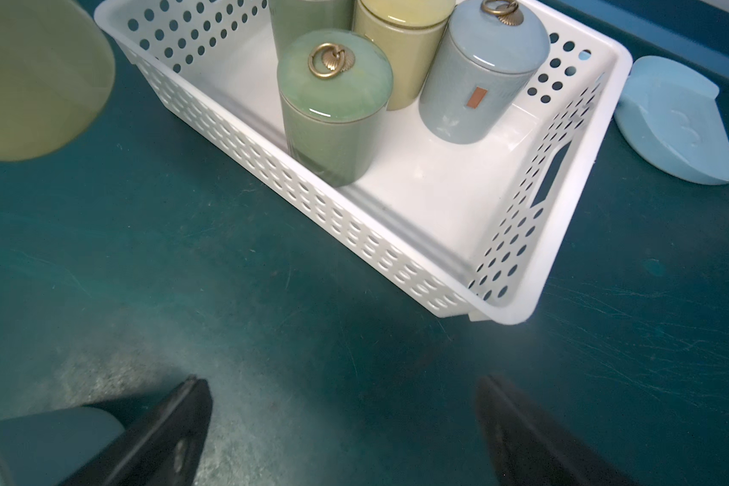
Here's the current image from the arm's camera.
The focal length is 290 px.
Is 'go right' good advice for getting the gripper to the yellow canister at (402,19), judging by the camera view?
yes
To place a caption next to the yellow canister at (402,19) outside the gap between the yellow canister at (402,19) and the gripper, should it sit to the left or right of the yellow canister at (402,19)?
right
Would pulling the pale blue canister at (493,51) to the right bring it closer to the centre of the photo?
no
